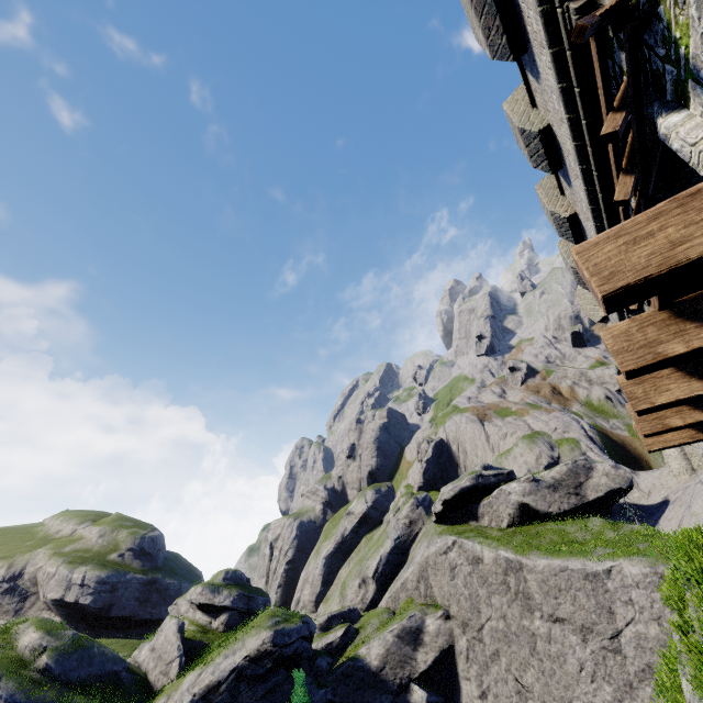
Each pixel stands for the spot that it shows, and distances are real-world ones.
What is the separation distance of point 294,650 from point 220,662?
18.1 feet

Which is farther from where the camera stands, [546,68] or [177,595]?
[177,595]

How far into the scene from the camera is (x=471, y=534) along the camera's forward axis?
3397cm

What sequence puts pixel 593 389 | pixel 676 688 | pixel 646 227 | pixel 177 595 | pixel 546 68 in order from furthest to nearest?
pixel 593 389, pixel 177 595, pixel 676 688, pixel 546 68, pixel 646 227

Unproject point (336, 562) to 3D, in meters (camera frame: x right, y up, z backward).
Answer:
(-2.60, -37.13, -61.72)

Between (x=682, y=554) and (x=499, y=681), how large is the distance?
2151 centimetres

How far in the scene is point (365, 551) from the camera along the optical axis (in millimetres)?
48625

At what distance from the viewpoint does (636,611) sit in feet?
69.5

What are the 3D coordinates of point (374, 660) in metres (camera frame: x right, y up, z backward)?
(1.95, -26.72, -30.38)

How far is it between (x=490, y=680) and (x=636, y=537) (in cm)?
1604

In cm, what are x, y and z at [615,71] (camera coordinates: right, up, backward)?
(383, 405, -510)

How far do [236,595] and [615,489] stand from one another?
39.7 metres

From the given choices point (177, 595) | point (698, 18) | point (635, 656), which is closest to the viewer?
point (698, 18)

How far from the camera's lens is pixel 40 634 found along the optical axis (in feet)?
87.4

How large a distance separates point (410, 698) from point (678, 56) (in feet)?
135

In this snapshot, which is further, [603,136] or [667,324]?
[603,136]

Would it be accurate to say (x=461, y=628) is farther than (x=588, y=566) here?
Yes

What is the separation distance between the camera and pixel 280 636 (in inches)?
1064

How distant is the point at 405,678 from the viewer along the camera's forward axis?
30.0 metres

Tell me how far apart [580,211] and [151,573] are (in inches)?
2520

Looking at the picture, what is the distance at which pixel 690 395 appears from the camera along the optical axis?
4.26 meters

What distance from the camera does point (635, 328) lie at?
3.60 metres

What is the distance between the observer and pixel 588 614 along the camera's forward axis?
2300 cm
